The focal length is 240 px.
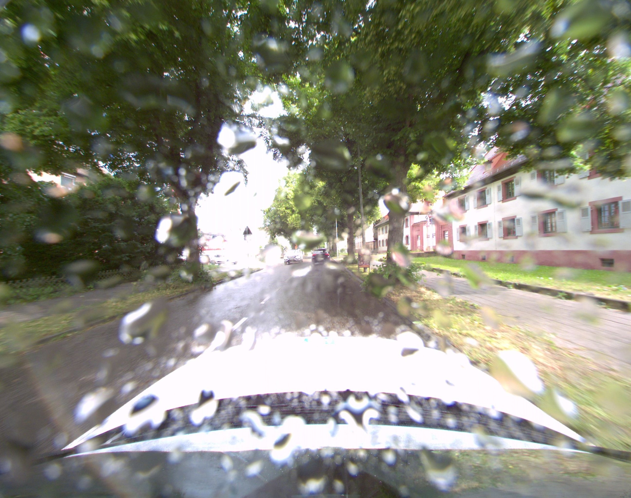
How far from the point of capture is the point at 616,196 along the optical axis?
39.1 ft

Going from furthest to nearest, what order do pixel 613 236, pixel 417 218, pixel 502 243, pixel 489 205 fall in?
pixel 417 218, pixel 489 205, pixel 502 243, pixel 613 236

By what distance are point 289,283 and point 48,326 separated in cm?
708

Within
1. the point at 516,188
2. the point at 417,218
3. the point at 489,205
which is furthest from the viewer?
the point at 417,218

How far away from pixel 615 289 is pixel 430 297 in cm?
473

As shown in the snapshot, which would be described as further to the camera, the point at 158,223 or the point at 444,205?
the point at 444,205

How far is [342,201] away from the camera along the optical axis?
1888 cm

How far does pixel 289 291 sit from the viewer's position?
28.2ft

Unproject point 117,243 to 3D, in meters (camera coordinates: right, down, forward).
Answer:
(-11.73, -0.25, 13.67)

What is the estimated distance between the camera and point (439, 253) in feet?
86.8

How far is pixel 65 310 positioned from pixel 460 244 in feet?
95.5

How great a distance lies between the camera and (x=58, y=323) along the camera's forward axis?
16.9 ft

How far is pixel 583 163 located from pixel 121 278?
18443mm

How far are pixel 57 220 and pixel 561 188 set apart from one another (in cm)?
2843

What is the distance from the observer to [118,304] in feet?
22.3

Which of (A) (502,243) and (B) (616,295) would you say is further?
(A) (502,243)

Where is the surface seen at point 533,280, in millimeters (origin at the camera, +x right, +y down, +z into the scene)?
(7546, 1130, 8346)

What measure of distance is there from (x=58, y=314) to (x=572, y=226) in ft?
75.9

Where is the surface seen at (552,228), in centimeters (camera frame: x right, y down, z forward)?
(1521, -124, 1541)

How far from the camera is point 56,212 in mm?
10298

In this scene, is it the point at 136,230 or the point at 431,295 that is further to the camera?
the point at 136,230

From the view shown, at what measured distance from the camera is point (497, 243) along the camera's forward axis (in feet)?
65.7

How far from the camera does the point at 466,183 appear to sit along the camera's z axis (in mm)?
10255
